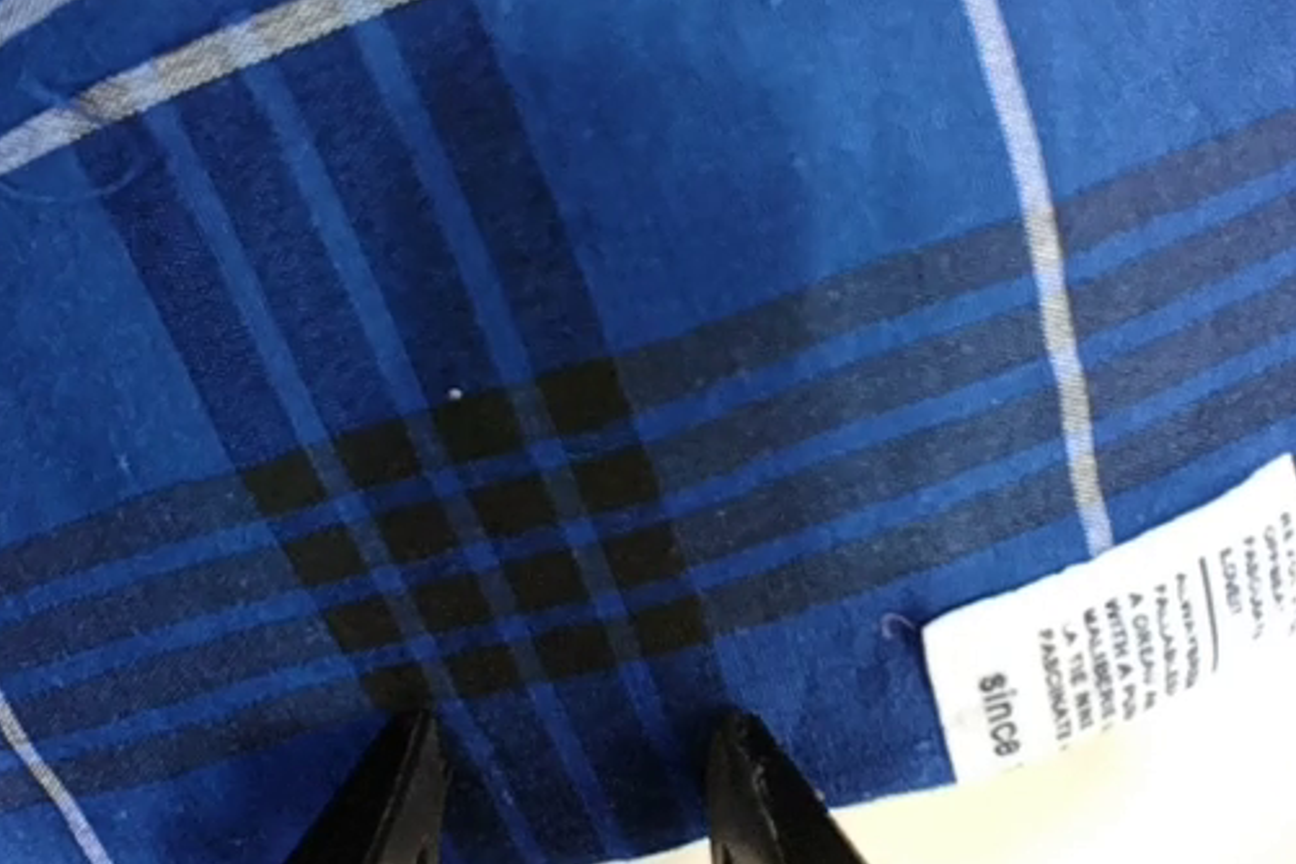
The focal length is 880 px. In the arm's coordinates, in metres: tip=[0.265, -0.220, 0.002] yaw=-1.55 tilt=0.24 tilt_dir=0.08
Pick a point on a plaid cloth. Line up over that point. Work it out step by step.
Plaid cloth: at (539, 218)
Where the gripper would land: (573, 758)
Error right in the image ≈ -0.004 m
Error up in the image ≈ 0.061 m
Image right, in the arm's axes = (cos(yaw), sin(yaw)) = (cos(-1.55), sin(-1.55)) = (0.021, -1.000)
Image up, in the arm's axes = (-sin(yaw), cos(yaw)) = (1.000, 0.021)
Move = error right × image right + error up × image up = -0.004 × (0.021, -1.000) + 0.061 × (1.000, 0.021) = (0.061, 0.005) m
New position = tip + move = (0.265, -0.220) + (0.061, 0.005) = (0.326, -0.215) m
Length of the move = √(0.061² + 0.005²) = 0.061 m
Lined up to begin with (within 0.02 m)? 0.061 ≥ 0.02, so no
